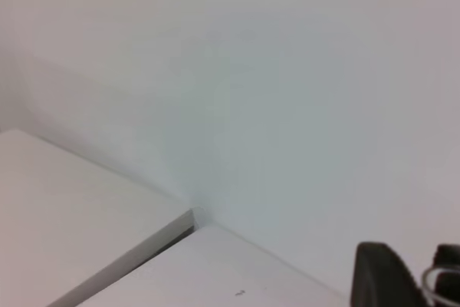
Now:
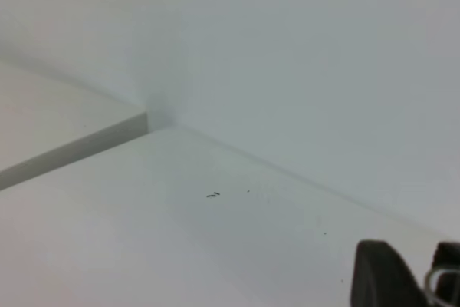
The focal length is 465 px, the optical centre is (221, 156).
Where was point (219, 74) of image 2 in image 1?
[238, 195]
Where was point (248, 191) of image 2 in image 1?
[262, 288]
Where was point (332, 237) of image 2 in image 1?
out of view
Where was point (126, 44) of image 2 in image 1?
[169, 164]
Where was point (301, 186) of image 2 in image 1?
[302, 282]
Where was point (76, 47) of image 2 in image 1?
[131, 161]
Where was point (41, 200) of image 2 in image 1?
[116, 303]
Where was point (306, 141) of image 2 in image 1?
[303, 249]
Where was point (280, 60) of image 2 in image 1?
[279, 193]
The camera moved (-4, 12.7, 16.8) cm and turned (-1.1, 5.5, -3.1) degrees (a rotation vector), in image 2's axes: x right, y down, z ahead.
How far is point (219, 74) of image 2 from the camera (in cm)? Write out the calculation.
Same point in image 1: (238, 195)
Lens distortion: small
Corrected for the turn = (238, 195) rotated by (1.1, -5.5, 3.1) degrees = (191, 186)
Disparity in y = 186 - 74 = 112 px
Pixels from centre = 186 - 156 = 30 px
Depth = (focal length × move down - pixels from centre × move ahead) / disparity = (465 × 12.7 - 30 × 16.8) / 112 = (5905.5 - 504) / 112 = 5401.5 / 112 = 48.2 cm
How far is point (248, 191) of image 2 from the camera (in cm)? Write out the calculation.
Same point in image 1: (262, 288)
Lens distortion: small
Corrected for the turn = (262, 288) rotated by (1.1, -5.5, 3.1) degrees = (210, 279)
Disparity in y = 279 - 191 = 88 px
Pixels from centre = 279 - 156 = 123 px
Depth = (focal length × move down - pixels from centre × move ahead) / disparity = (465 × 12.7 - 123 × 16.8) / 88 = (5905.5 - 2066.4) / 88 = 3839.1 / 88 = 43.6 cm
